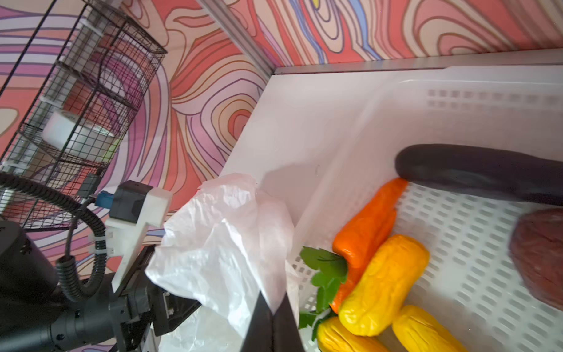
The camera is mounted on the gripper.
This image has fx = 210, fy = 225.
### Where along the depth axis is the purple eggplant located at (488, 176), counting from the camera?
0.209 metres

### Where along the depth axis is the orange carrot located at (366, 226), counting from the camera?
0.259 metres

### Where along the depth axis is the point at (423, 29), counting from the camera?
0.333 metres

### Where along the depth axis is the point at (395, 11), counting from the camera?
0.332 metres

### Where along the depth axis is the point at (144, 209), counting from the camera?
0.194 metres

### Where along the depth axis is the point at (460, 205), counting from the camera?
0.253 metres

